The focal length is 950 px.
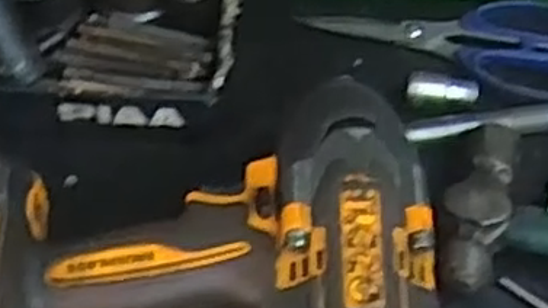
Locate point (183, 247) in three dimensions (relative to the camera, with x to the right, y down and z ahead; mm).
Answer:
(-41, 43, 438)

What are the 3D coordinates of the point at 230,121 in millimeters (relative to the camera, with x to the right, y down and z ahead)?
(-25, -19, 544)

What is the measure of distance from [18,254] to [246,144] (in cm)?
16.1

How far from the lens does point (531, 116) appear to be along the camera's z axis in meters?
0.536

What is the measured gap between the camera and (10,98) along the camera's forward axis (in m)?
0.518

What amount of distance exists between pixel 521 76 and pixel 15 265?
0.306 meters

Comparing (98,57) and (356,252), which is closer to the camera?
(356,252)

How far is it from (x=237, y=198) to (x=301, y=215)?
4.3 cm

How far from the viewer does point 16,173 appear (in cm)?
43.5

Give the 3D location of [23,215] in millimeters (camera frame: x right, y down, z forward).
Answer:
(-113, 28, 441)

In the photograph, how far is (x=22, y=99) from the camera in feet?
1.703

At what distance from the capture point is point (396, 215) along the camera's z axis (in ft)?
1.396

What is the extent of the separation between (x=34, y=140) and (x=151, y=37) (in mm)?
91

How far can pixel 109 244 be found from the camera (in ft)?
1.430

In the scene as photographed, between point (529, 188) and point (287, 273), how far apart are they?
0.539 feet

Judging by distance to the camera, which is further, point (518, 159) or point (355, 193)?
point (518, 159)

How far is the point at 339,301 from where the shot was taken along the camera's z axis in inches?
15.80

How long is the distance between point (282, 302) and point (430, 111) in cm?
17.7

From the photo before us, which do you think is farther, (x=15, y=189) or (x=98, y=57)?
(x=98, y=57)

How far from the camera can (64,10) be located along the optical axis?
56.1cm

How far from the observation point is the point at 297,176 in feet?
1.429
